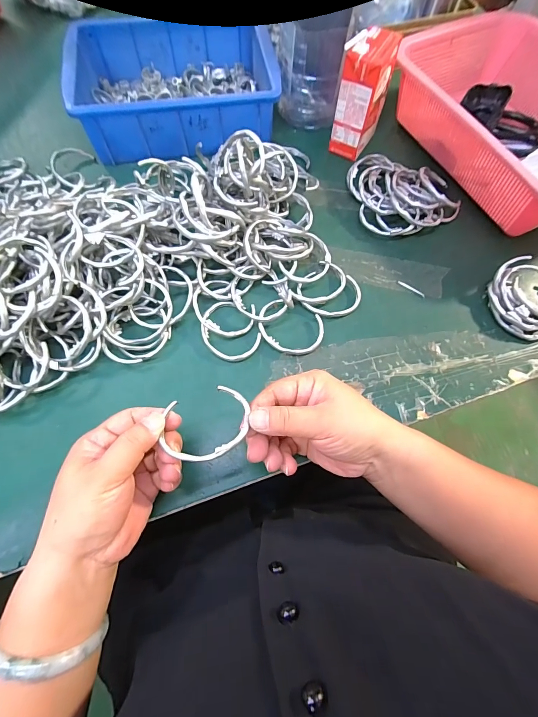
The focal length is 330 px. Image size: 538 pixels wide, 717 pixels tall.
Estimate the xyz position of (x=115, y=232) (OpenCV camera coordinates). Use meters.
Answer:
(-0.145, -0.119, 0.311)

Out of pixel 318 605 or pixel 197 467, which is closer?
pixel 318 605

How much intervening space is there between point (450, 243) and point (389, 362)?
0.599ft

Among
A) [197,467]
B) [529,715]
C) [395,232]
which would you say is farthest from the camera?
[395,232]

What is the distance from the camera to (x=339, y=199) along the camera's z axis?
414 millimetres

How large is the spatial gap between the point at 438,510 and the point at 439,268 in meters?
0.261

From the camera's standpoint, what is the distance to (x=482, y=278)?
0.373m

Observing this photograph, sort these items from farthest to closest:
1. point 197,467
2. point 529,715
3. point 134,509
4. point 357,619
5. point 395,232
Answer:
1. point 395,232
2. point 197,467
3. point 134,509
4. point 357,619
5. point 529,715

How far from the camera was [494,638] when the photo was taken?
0.155m

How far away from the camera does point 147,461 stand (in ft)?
0.845

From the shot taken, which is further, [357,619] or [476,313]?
[476,313]

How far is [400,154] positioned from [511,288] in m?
0.238

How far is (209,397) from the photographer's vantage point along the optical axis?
312 mm

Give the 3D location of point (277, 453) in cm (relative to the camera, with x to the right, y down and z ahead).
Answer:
(0.7, 7.3, 25.3)

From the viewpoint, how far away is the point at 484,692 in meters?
0.136

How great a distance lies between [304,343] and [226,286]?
0.332ft

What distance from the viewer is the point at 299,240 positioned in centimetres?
37.7

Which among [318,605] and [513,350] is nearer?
[318,605]

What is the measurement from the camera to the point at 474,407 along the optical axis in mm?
1027

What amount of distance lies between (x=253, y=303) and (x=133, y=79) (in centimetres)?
40.2

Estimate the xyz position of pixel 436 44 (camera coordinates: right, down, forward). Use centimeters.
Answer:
(21.1, -39.7, 41.5)

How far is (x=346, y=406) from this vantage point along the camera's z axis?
0.783 feet

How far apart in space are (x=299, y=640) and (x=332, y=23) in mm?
580
